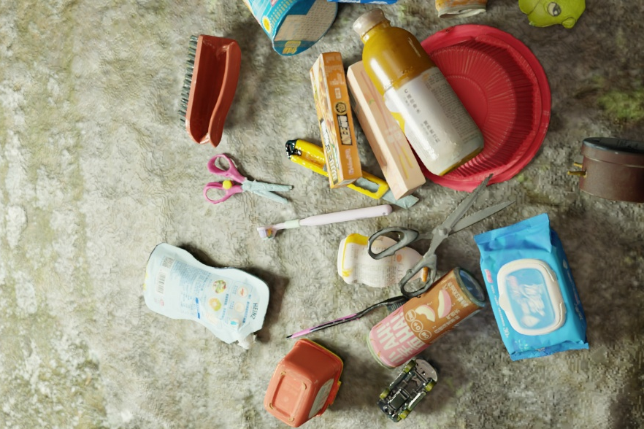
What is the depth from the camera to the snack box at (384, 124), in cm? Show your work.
Edge pixels: (352, 64), (412, 193)
Real span parallel to the image plane ≈ 16.8 cm
Span in the image = √((412 - 352)² + (193 - 64)²) = 142 px
Focal length ≈ 670 px
Distance = focal length · real span / span in the image = 670 · 16.8 / 142 = 79.3 cm
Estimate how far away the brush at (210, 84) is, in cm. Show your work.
Edge pixels: (218, 36), (201, 143)
Real span parallel to the image plane ≈ 14.3 cm
Span in the image = √((218 - 201)² + (143 - 36)²) = 108 px
Distance = focal length · real span / span in the image = 670 · 14.3 / 108 = 88.7 cm
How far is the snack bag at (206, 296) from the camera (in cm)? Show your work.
Edge pixels: (145, 273), (265, 317)
Real span parallel to the image plane ≈ 17.9 cm
Span in the image = √((265 - 145)² + (317 - 273)²) = 128 px
Distance = focal length · real span / span in the image = 670 · 17.9 / 128 = 93.7 cm
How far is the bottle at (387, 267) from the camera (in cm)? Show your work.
Edge pixels: (338, 248), (421, 258)
Real span parallel to the image plane ≈ 10.1 cm
Span in the image = √((421 - 338)² + (258 - 248)²) = 84 px
Distance = focal length · real span / span in the image = 670 · 10.1 / 84 = 80.6 cm
